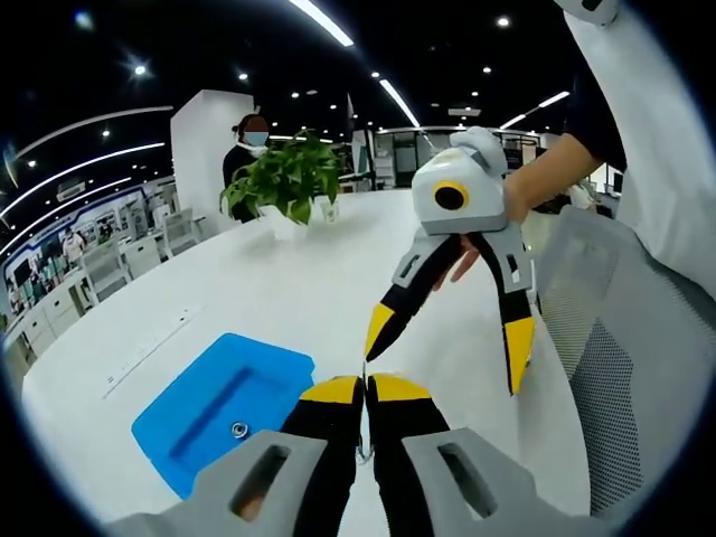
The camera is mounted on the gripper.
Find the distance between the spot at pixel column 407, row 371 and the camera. Around 22.6 cm.
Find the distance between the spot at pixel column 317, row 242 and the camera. Around 68.2 cm.
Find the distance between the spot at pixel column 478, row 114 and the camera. Around 442.0 cm.
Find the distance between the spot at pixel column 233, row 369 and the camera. Around 22.1 cm.
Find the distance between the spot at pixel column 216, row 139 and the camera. Around 235.1 cm.
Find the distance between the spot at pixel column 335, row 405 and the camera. Around 7.8 cm.
